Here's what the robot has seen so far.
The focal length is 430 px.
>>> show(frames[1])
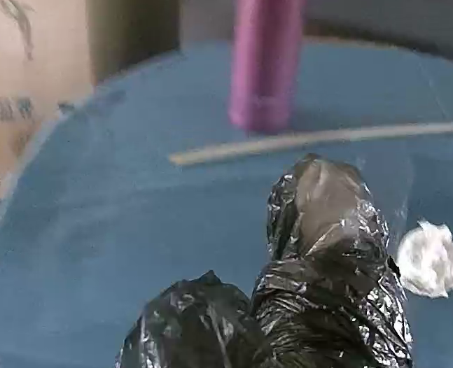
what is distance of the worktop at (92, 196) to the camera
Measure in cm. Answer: About 33.7 centimetres from the camera.
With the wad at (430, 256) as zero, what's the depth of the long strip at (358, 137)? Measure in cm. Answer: Roughly 17.3 centimetres farther from the camera.
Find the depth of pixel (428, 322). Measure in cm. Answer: About 24.0 centimetres.
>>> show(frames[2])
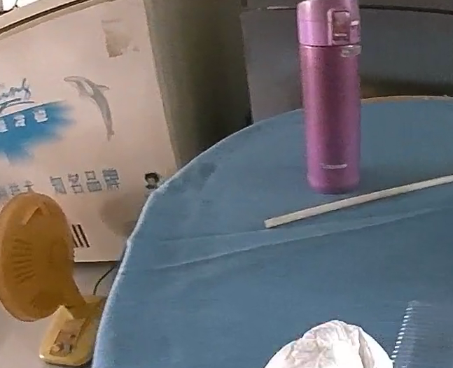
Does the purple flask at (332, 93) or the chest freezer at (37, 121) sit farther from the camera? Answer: I think the chest freezer.
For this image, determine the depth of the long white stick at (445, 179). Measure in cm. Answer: Estimated at 47.0 centimetres.
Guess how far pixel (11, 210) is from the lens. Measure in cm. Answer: Looks like 99.6 centimetres.
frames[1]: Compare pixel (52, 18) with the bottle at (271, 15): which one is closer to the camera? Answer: The bottle at (271, 15) sits closer.
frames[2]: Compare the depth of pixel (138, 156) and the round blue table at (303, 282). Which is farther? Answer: Pixel (138, 156) is further.
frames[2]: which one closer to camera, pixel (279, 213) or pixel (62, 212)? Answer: It's pixel (279, 213).
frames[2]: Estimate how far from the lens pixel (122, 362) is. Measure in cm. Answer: Around 31.6 centimetres.
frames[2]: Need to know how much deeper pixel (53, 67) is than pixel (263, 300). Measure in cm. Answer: My estimate is 69.8 centimetres.
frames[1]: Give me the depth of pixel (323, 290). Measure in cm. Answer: It's 9.7 centimetres away.
